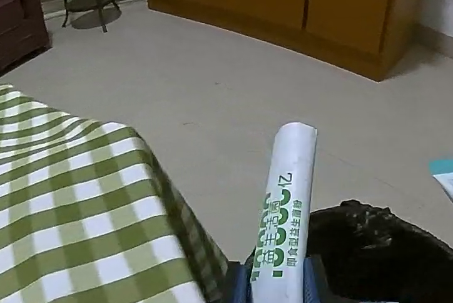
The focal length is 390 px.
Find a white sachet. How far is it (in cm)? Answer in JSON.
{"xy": [285, 252], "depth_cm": 12.6}
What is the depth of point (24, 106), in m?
0.311
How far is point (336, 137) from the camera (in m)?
1.189
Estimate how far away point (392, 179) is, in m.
1.069
